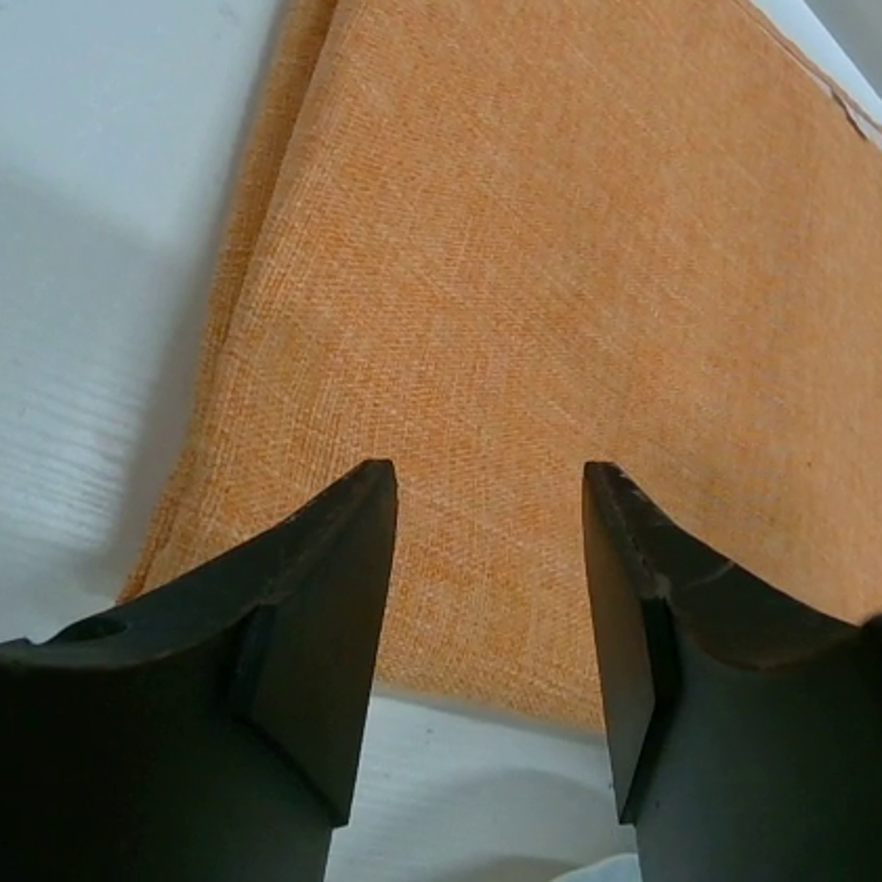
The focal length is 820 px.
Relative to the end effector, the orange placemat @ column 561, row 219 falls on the right.
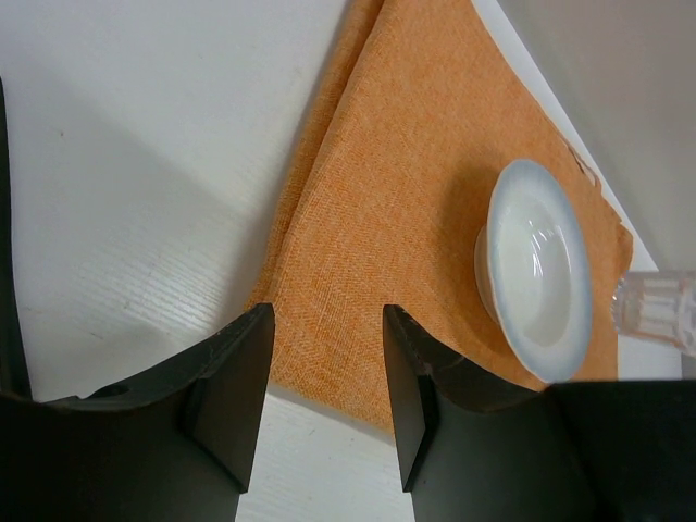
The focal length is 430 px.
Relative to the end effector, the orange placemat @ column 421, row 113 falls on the right.
